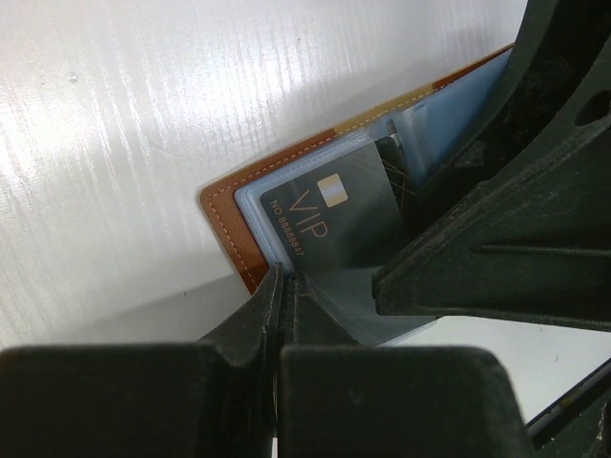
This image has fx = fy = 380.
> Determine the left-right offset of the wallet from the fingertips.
13 millimetres to the right
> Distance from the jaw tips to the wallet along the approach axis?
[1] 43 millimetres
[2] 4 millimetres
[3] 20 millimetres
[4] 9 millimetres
[3] 20 millimetres
